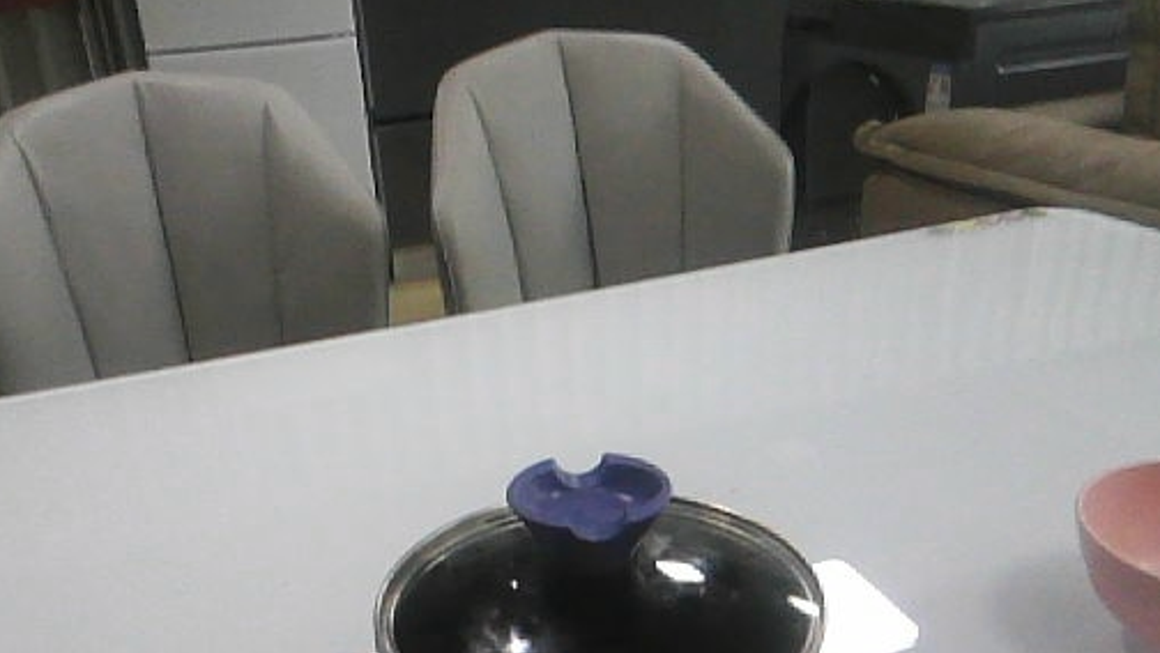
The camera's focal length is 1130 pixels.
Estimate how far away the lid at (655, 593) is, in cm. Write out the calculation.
Physical size: about 17.1 cm
Edges: (377, 605), (821, 586)
Size in pixels = sqrt((821 - 377)^2 + (605 - 586)^2) = 444 px
Distance from the camera = focal length * physical size / size in pixels = 1130 * 17.1 / 444 = 43.5 cm
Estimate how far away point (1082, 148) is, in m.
1.618
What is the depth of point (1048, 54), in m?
2.022
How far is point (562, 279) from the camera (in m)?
1.490
